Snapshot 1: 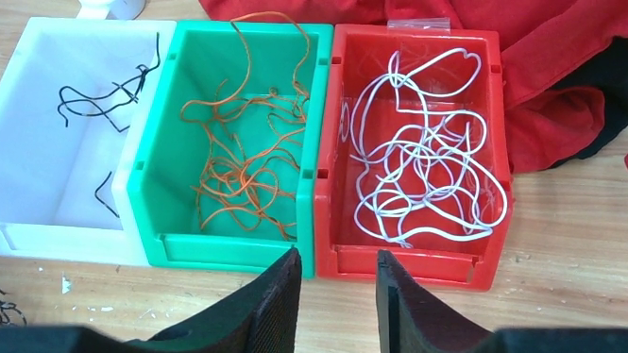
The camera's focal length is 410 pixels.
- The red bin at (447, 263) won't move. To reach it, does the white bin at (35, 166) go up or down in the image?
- Down
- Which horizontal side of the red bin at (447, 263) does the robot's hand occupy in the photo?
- Left
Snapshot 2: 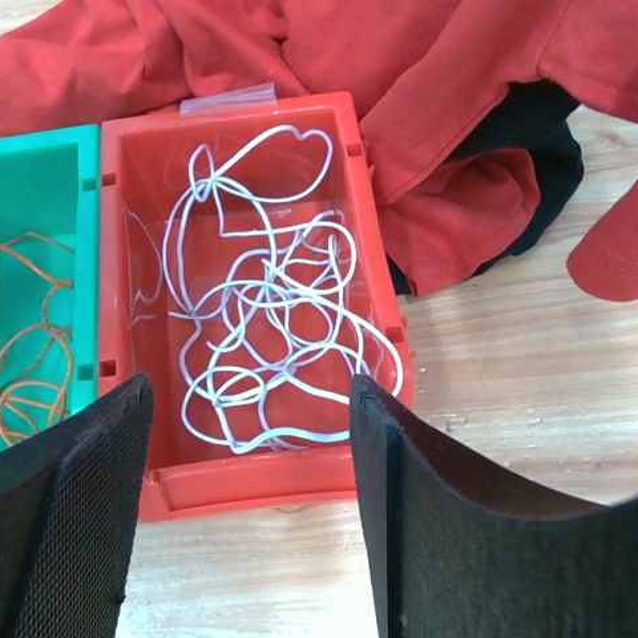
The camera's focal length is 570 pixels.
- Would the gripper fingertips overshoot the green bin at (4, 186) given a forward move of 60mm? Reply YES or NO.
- NO
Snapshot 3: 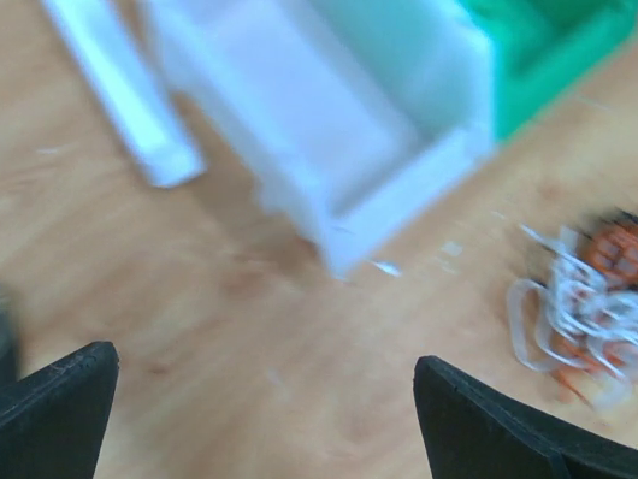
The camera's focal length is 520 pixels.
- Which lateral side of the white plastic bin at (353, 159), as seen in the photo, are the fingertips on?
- Left
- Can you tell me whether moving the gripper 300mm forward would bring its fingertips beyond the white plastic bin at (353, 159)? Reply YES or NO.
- YES
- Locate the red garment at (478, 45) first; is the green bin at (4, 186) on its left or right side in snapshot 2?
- Left
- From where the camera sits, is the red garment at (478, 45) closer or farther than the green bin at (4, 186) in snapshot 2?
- Closer
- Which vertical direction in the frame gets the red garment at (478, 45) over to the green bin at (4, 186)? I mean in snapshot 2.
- Down
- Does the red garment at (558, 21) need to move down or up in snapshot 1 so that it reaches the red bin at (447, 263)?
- Down
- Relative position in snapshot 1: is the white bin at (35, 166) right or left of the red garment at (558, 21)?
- Left
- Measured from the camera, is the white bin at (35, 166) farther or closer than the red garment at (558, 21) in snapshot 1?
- Farther
